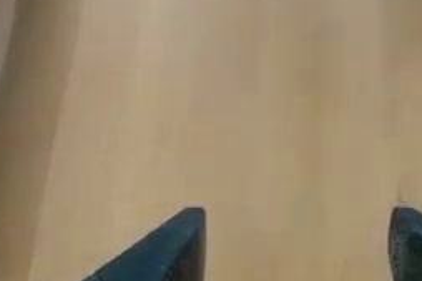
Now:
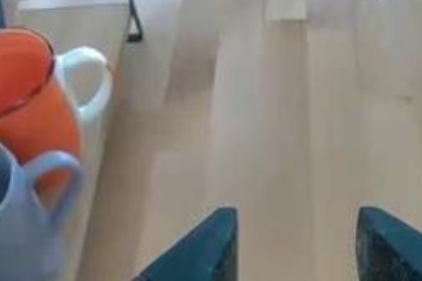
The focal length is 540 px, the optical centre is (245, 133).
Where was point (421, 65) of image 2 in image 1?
out of view
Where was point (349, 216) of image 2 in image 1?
[296, 49]
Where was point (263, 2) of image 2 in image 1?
out of view
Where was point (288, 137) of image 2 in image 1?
out of view
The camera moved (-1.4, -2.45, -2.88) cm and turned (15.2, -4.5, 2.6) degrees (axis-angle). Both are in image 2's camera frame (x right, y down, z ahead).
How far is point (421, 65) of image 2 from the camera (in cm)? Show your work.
In image 1: out of view, so can't triangulate
Depth by eye ≈ 52.6 cm
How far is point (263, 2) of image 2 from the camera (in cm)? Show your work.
In image 1: out of view, so can't triangulate
Depth by eye ≈ 60.7 cm
